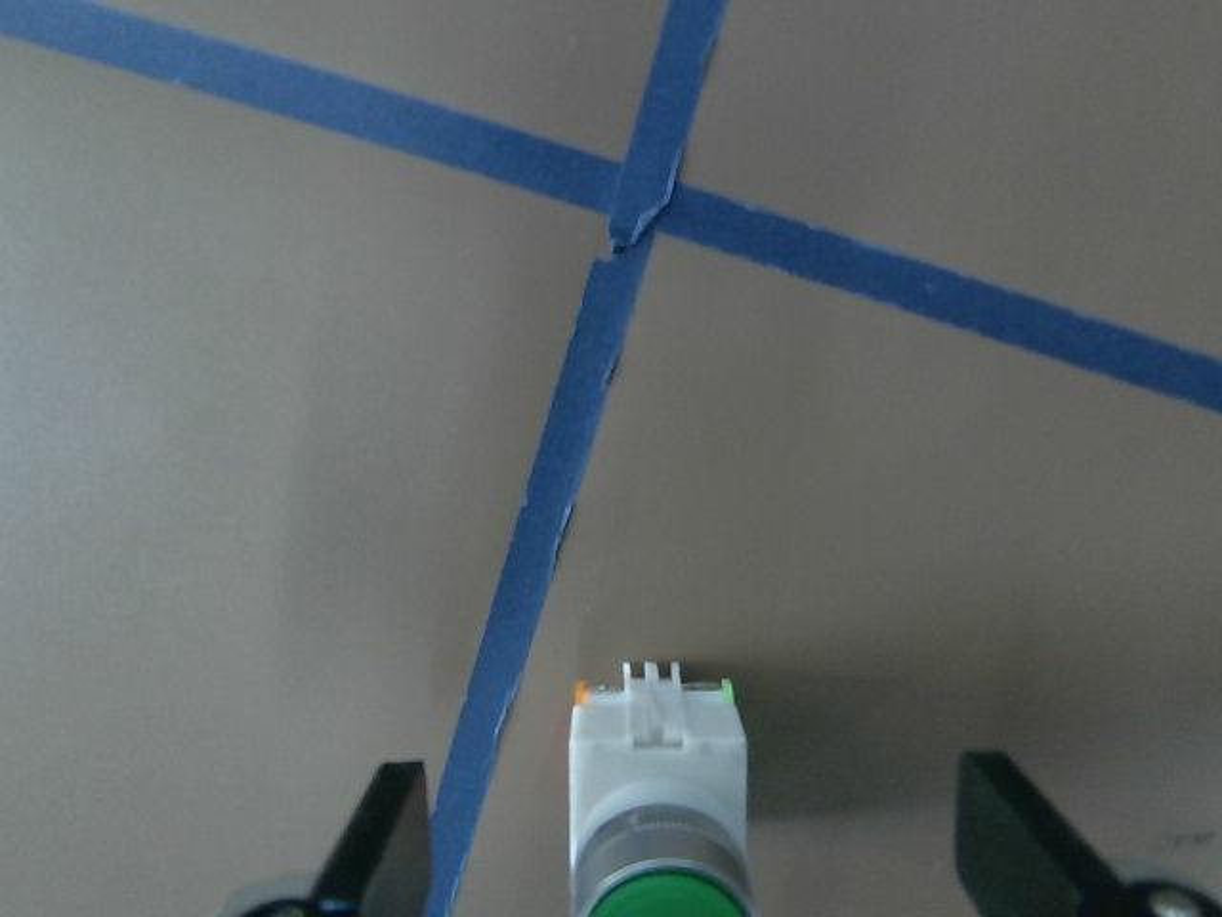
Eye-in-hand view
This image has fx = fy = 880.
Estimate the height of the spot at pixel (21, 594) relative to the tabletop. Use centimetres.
about 0 cm
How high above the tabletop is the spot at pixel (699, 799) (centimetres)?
about 4 cm
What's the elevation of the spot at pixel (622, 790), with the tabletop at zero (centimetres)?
about 3 cm
